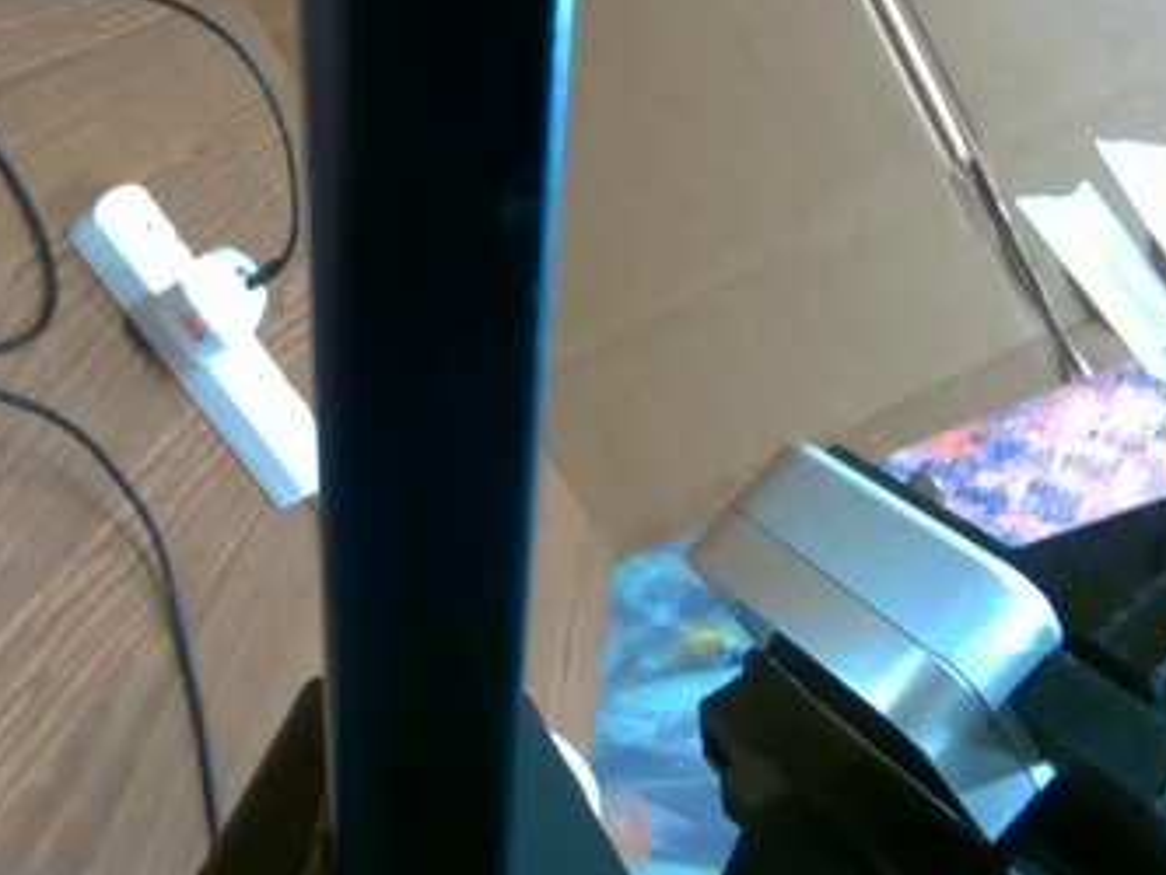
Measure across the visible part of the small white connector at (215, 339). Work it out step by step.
Actual size ≈ 6.5 cm
Opposite edges: (174, 372), (265, 301)
Size in pixels = √((265 − 174)² + (372 − 301)²) = 115 px
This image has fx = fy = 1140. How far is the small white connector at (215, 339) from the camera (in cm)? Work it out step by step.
Distance from the camera = focal length × actual size / size in pixels = 1140 × 6.5 / 115 = 64.4 cm
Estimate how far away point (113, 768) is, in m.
0.486
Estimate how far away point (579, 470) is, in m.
1.084
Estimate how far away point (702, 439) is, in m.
1.050
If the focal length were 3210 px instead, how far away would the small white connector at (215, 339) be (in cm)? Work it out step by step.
Distance from the camera = focal length × actual size / size in pixels = 3210 × 6.5 / 115 = 181.4 cm
